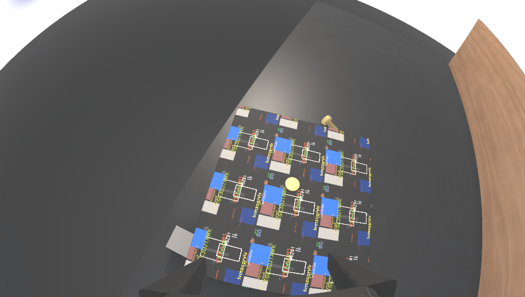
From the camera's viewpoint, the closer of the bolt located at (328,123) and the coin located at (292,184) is the coin.
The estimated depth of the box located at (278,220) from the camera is 26.1cm.
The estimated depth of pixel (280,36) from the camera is 225.0cm.
